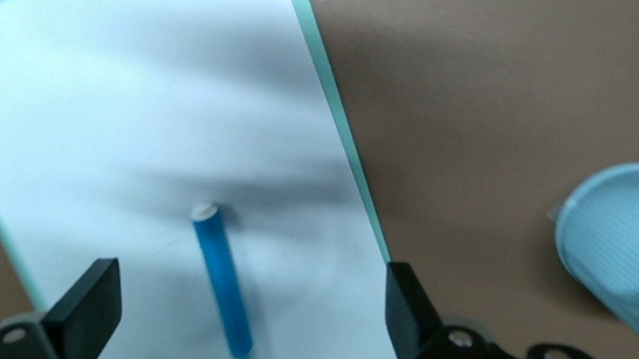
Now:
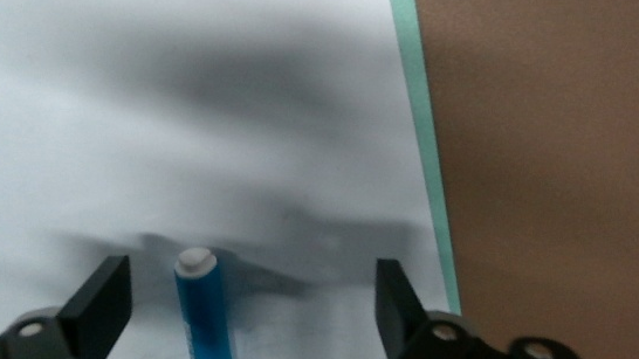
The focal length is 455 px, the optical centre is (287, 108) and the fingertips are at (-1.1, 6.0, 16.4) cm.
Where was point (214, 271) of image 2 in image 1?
[215, 215]
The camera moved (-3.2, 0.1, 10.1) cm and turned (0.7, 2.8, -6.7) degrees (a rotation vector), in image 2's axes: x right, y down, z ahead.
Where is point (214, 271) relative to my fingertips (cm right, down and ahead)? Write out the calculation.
Same point in image 1: (215, 215)
Lens distortion: small
With the camera's turn undone = (215, 215) rotated by (-0.7, -2.8, 6.7) degrees = (179, 211)
Parallax in y = 211 - 271 = -60 px
Pixels from centre = 211 - 108 = 103 px
Depth = (focal length · move down - pixels from centre · move ahead) / parallax = (455 · 0.1 - 103 · 10.1) / (-60) = (45.5 - 1040.3) / (-60) = -994.8 / (-60) = 16.6 cm
Right of the camera = (x - centre x) · depth / focal length = (214 - 287) · 16.6 / 455 = -2.7 cm
Down from the camera = (y - centre y) · depth / focal length = (271 - 108) · 16.6 / 455 = 5.9 cm
Offset = (right, down, depth) - fingertips = (-2.7, 5.9, 16.6) - (-1.1, 6.0, 16.4) = (-1.6, -0.1, 0.2) cm
Would the fingertips close on that exact spot? yes
